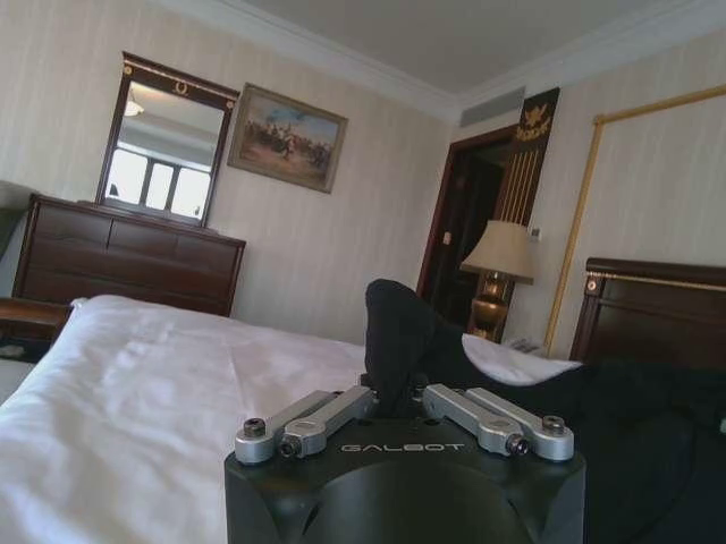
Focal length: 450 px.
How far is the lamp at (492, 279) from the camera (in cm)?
260.9
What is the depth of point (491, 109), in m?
3.431
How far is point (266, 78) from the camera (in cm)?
323.8
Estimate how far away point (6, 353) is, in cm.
234.5
